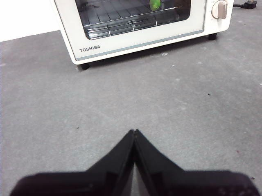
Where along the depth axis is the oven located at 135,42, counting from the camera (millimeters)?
Around 400 mm.
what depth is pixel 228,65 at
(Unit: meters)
Around 0.368 m.
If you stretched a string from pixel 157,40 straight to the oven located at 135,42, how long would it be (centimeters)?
Around 4.9 cm.
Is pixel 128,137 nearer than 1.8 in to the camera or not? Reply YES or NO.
NO.
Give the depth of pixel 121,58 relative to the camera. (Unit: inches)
Around 17.6 in.
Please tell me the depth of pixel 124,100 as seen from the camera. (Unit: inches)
Around 12.8 in.
